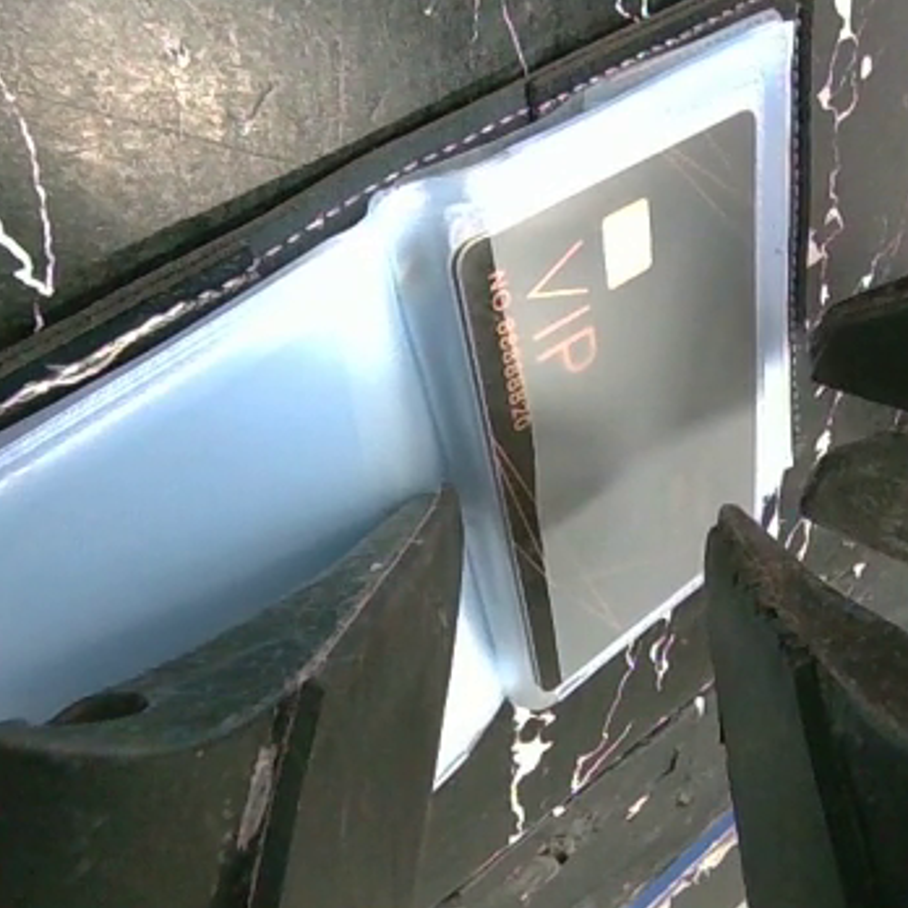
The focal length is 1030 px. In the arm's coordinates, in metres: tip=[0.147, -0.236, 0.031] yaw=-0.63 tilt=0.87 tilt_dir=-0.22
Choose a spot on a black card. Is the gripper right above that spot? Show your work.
Black card: pixel (622, 384)
Spot straight below the gripper: (557, 508)
Error right in the picture ~ 0.013 m
Error up in the picture ~ 0.016 m
Picture right, in the arm's axes = (cos(yaw), sin(yaw)) = (cos(-0.63), sin(-0.63)) = (0.808, -0.589)
Picture up, in the arm's axes = (-sin(yaw), cos(yaw)) = (0.589, 0.808)
Move = error right * picture right + error up * picture up = 0.013 * (0.808, -0.589) + 0.016 * (0.589, 0.808) = (0.020, 0.005) m
Goal = tip + move = (0.147, -0.236) + (0.020, 0.005) = (0.167, -0.231) m
Length of the move = sqrt(0.020**2 + 0.005**2) = 0.021 m
Lined up (within 0.02 m)? 0.021 >= 0.02, so no
